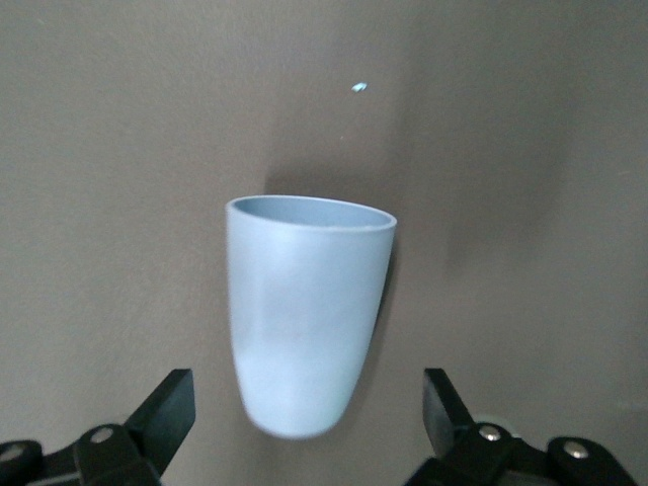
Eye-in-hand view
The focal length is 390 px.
Guess how far the cup at (x=309, y=257) is from the lens.
[1] 506 mm [2] 169 mm [3] 293 mm [4] 98 mm
2
Is the cup at (x=309, y=257)'s width under 30 mm?
[1] Yes [2] No
2
So how long's the cup at (x=309, y=257)?
[1] 83 mm [2] 336 mm [3] 132 mm [4] 210 mm
3
